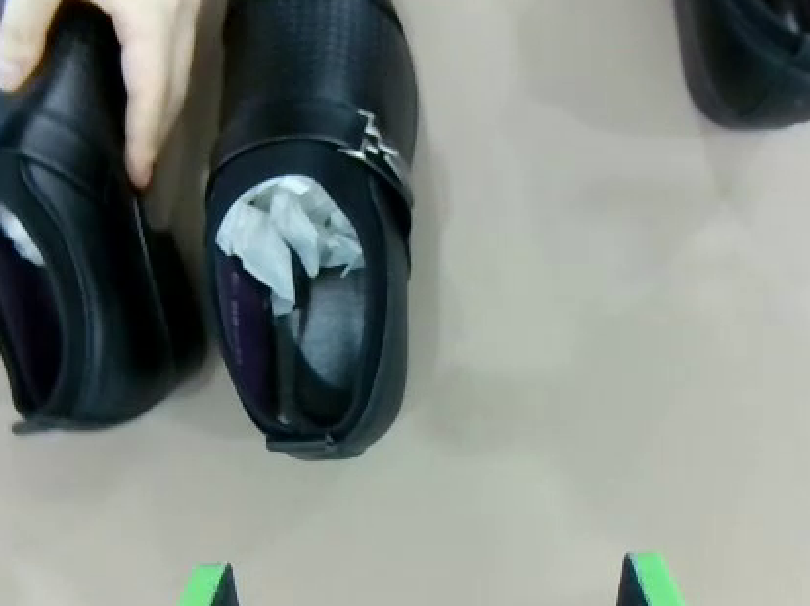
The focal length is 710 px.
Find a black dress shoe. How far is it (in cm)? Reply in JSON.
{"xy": [321, 98], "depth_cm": 26.2}
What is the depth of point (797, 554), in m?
0.351
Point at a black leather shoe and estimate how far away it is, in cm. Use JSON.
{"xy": [767, 36], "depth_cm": 23.1}
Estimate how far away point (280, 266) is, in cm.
29.8
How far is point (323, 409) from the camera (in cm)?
28.2
